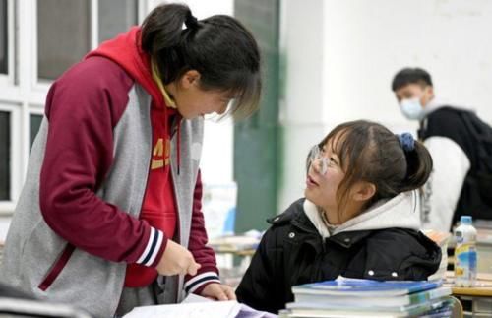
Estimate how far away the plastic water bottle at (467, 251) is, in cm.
315.7
